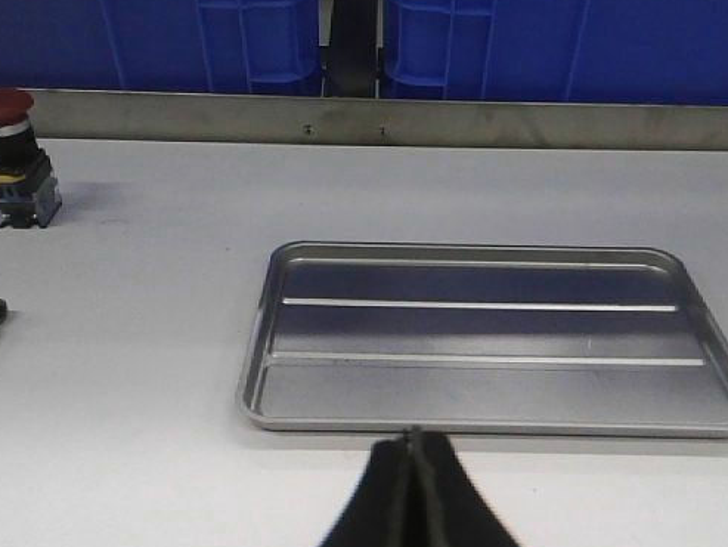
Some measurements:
<question>Going 0.48 m along the direction the fingers point: short of the grey metal tray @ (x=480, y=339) still? Reply YES or NO.</question>
<answer>NO</answer>
<question>So is the grey metal tray left of the fingers, or right of them?</question>
<answer>right</answer>
